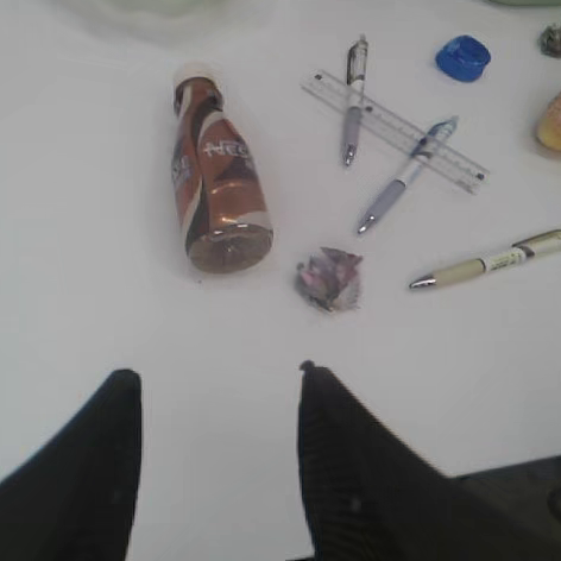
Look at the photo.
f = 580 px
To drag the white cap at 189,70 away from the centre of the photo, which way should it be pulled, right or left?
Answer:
left
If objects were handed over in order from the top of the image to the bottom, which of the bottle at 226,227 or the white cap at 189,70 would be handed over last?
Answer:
the bottle
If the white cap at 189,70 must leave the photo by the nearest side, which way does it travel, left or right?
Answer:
left
